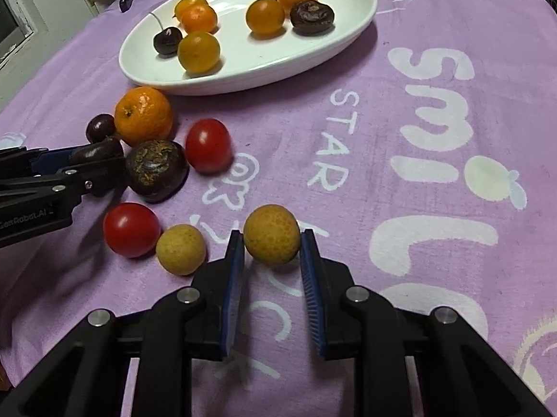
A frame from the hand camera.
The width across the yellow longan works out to 23 millimetres.
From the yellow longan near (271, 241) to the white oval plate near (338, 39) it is 144 millimetres.
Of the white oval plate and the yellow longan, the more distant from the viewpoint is the white oval plate.
